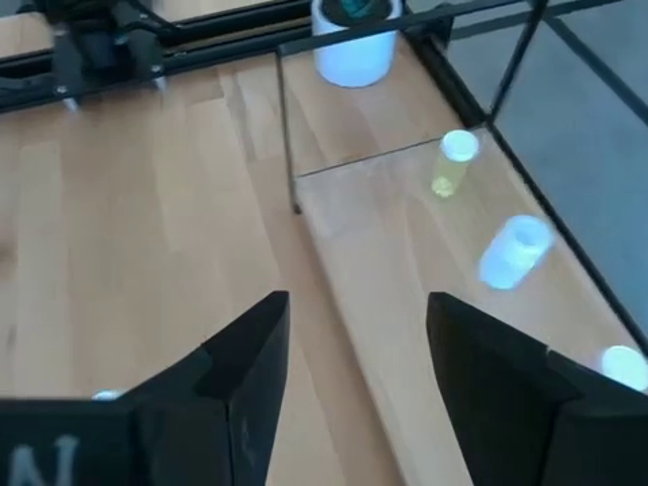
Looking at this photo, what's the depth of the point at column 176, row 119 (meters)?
0.498 meters
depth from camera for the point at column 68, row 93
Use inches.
19.3 inches
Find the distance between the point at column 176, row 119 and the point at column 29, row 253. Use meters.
0.209 meters
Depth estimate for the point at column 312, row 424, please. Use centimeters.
33.5 centimeters
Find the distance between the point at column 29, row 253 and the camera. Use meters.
0.412 meters
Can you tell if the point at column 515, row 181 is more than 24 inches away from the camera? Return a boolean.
false
